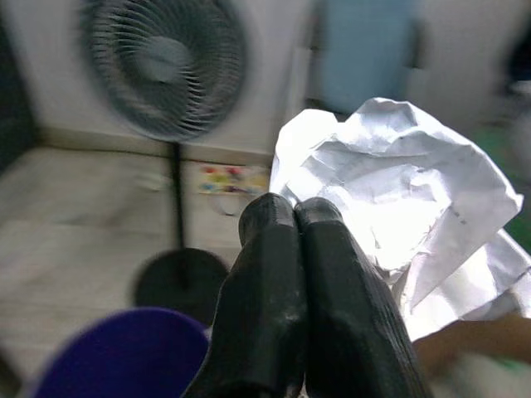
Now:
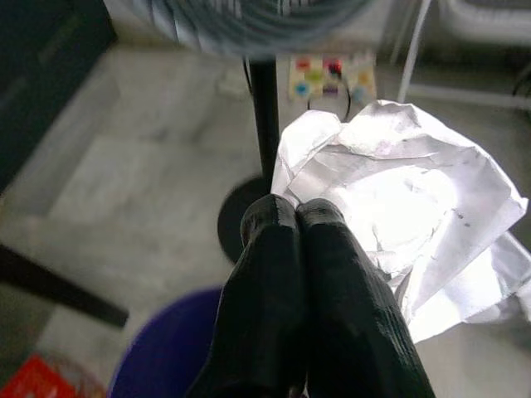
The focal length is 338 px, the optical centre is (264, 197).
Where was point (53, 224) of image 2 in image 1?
out of view
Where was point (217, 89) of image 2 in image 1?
[135, 185]
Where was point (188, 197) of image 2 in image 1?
[103, 272]
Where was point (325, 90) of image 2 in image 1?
[228, 189]
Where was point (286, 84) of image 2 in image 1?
[195, 185]
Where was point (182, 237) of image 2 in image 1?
[93, 307]
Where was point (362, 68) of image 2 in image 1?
[256, 174]
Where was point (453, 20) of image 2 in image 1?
hidden
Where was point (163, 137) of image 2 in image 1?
[81, 221]
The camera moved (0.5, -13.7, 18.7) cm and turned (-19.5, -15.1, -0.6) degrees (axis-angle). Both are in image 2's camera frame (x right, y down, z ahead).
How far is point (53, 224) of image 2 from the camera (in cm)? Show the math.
Match in image 1: out of view, so can't triangulate
Depth by eye: about 84.2 cm
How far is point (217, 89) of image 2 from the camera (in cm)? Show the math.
Match in image 1: (135, 185)
Lens distortion: small
Without the rotation = (135, 185) rotated by (19.5, 15.1, 0.6) degrees = (226, 67)
Disparity in y = 67 - 89 = -22 px
Pixels from centre = 67 - 197 = -130 px
Depth = (focal length * move down - pixels from centre * move ahead) / disparity = (338 * (-13.7) - (-130) * 18.7) / (-22) = (-4630.6 - (-2431)) / (-22) = -2199.6 / (-22) = 100.0 cm
